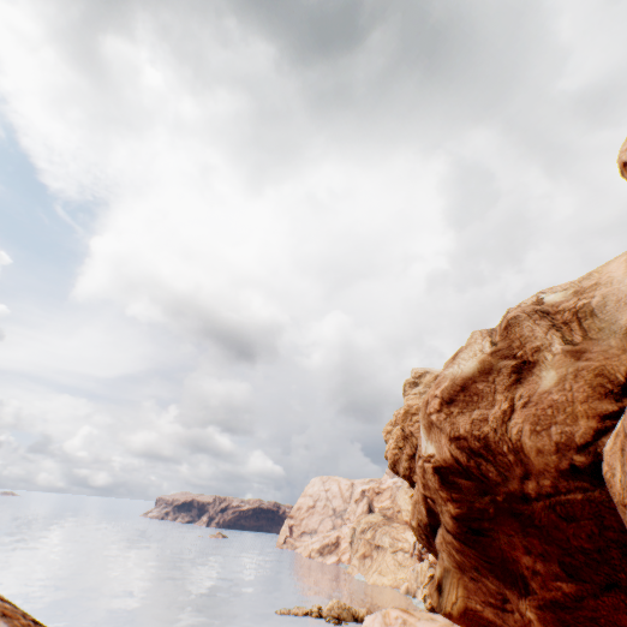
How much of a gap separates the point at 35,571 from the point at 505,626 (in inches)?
3626

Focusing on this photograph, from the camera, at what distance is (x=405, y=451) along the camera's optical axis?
59.0 metres

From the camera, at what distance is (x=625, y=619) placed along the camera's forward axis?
14717mm

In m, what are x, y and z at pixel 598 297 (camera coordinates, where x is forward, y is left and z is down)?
(15.21, -10.78, -0.54)

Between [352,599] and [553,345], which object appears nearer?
[553,345]

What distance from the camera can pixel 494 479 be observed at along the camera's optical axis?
1643 cm

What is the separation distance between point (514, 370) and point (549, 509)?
543 cm

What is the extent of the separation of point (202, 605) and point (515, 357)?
2765 inches

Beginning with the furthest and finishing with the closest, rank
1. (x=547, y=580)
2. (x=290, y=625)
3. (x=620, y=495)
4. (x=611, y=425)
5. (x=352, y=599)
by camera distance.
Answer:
(x=352, y=599) → (x=290, y=625) → (x=547, y=580) → (x=611, y=425) → (x=620, y=495)

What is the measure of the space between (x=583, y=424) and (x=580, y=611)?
788 cm

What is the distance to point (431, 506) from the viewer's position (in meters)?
20.2

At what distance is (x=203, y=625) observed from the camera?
52.8 meters

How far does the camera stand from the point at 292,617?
60.4 metres

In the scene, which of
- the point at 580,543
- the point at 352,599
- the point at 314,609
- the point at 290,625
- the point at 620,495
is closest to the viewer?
the point at 620,495

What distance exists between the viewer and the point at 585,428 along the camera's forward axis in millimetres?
14257

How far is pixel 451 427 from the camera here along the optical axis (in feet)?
58.9

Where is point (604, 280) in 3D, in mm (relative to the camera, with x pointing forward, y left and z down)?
(15097, -10897, -1164)

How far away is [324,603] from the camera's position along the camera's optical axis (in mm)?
71074

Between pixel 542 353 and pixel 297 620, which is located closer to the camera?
pixel 542 353

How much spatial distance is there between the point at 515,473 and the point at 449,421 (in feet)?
10.8

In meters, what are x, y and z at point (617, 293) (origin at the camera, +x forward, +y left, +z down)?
(14.61, -11.02, -0.64)

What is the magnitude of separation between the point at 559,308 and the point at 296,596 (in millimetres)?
81884

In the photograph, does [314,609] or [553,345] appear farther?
[314,609]
